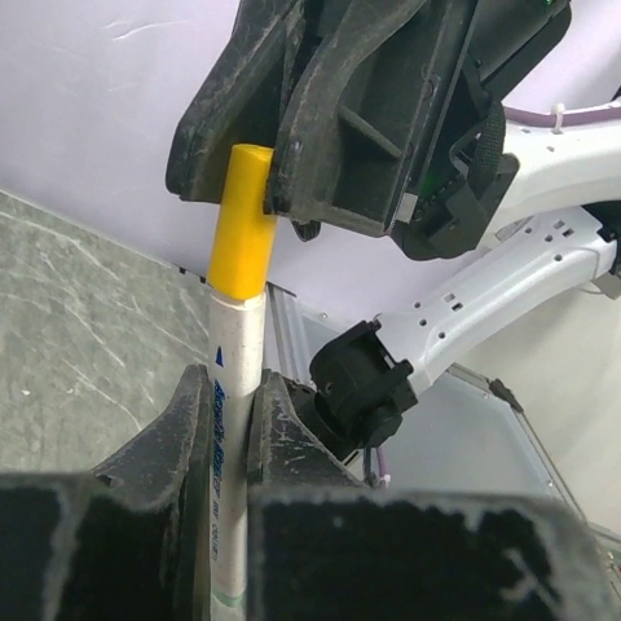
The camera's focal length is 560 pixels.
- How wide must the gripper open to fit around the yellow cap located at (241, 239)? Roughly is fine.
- 1 centimeter
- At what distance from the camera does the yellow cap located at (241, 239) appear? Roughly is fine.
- 11 centimeters
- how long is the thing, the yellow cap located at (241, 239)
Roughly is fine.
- 3 centimeters
